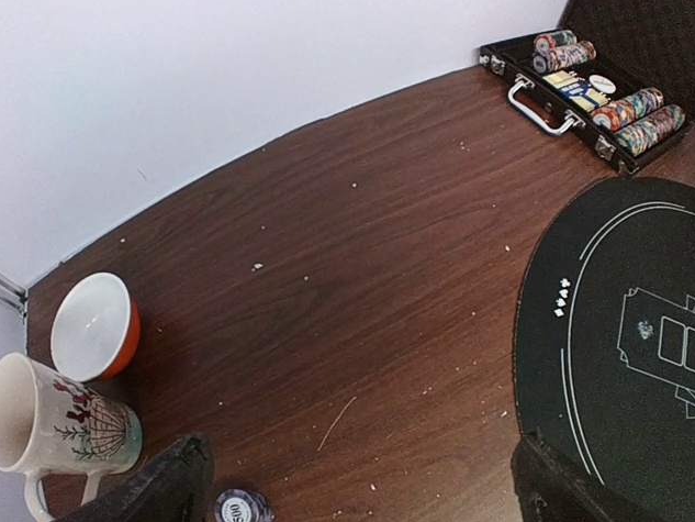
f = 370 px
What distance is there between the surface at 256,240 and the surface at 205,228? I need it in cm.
7.3 centimeters

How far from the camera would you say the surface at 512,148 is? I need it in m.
0.407 meters

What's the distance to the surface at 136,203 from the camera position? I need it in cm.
44.9 centimeters

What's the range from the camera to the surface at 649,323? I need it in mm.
273 millimeters

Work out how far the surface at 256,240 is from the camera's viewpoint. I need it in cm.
39.0 centimeters

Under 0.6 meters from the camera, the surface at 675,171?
yes

